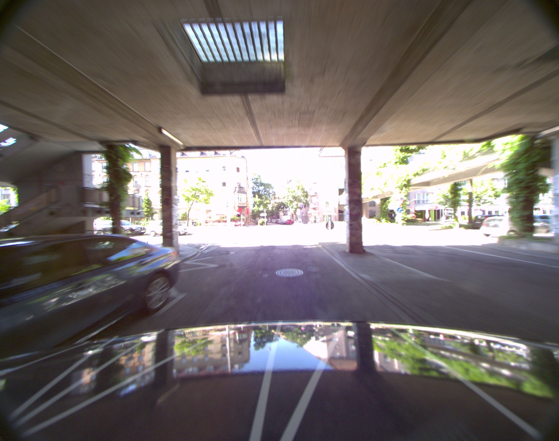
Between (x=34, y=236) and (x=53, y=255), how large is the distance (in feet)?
35.1

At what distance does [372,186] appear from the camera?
998 inches

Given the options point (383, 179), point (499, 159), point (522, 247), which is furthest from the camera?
point (383, 179)

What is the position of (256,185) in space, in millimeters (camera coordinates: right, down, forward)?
(-7660, -11687, 61313)

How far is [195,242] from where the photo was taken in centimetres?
1485

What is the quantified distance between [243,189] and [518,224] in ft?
141

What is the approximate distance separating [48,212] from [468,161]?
24.6 metres

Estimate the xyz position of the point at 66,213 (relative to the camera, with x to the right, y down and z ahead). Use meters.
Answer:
(-9.15, -0.40, 8.41)

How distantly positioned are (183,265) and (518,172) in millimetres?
15778

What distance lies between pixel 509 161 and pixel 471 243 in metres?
4.87

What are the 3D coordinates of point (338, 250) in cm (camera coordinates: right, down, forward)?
(278, 131, 937)

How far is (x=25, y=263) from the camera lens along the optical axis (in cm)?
202

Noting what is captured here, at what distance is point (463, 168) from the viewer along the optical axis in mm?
13380

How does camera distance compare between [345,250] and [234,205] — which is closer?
[345,250]

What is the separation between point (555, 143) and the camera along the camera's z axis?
7814 mm

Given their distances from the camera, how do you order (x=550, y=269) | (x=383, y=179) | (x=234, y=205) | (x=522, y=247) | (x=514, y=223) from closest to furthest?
(x=550, y=269) → (x=522, y=247) → (x=514, y=223) → (x=383, y=179) → (x=234, y=205)

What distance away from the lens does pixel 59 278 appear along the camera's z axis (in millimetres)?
2267

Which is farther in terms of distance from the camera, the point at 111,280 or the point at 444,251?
the point at 444,251

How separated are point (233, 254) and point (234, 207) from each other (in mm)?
36300

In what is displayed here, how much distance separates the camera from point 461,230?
19.1m

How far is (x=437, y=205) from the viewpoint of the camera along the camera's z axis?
1583 inches

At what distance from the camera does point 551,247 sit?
7749mm
